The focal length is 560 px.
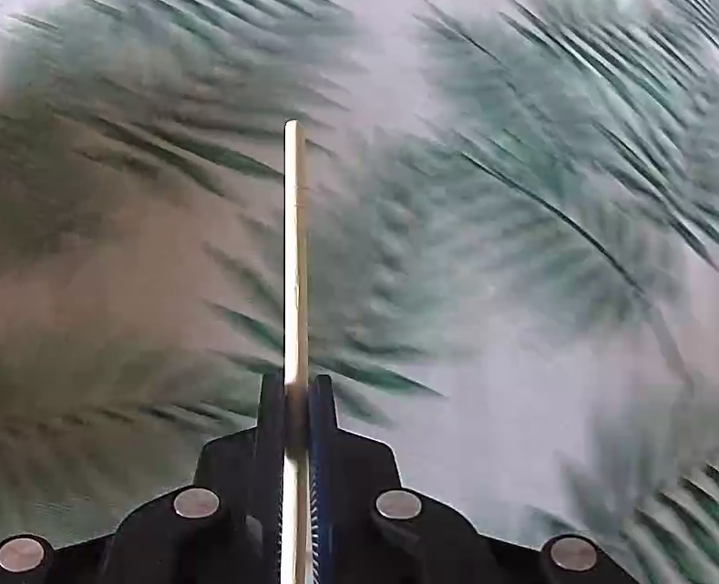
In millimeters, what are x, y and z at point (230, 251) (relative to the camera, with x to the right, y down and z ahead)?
(-42, -13, 181)

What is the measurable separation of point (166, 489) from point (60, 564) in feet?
0.283

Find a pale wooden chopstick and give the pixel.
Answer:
[294, 243]

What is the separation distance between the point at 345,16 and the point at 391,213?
105 mm

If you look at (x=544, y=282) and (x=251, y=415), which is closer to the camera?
(x=251, y=415)

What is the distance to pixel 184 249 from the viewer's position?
18.1cm

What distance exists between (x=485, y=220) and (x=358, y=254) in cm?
4.7

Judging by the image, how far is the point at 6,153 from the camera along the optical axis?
0.630 feet

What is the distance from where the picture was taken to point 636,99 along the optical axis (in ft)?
0.736

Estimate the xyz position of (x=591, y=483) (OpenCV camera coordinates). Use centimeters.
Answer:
(7.4, 6.0, 15.9)

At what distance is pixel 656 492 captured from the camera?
0.158 metres

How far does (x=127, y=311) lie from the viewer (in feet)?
0.559

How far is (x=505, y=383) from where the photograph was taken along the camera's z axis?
170 millimetres

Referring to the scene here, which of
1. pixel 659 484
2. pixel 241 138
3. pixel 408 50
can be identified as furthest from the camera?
pixel 408 50

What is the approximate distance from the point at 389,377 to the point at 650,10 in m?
0.253

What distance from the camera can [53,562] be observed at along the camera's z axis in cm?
6.4

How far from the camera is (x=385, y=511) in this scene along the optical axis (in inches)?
3.21

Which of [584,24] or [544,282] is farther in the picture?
[584,24]
